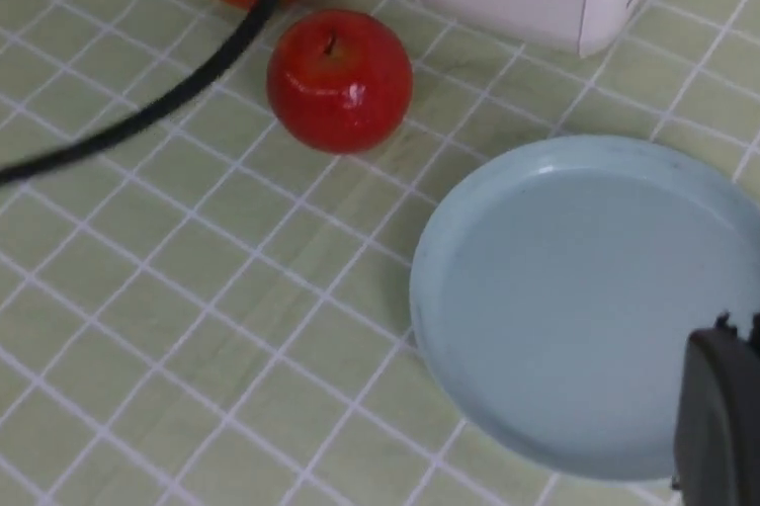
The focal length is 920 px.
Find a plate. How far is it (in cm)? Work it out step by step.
Position in the image: (595, 242)
Edges: (479, 426), (709, 166)
Span in the image = √((709 − 479)² + (426 − 166)²) = 347 px
True span ≈ 18.2 cm
Depth = focal length × true span ÷ span in the image = 920 × 18.2 ÷ 347 = 48.3 cm
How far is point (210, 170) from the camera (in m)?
0.543
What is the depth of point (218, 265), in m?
0.505
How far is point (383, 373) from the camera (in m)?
0.459
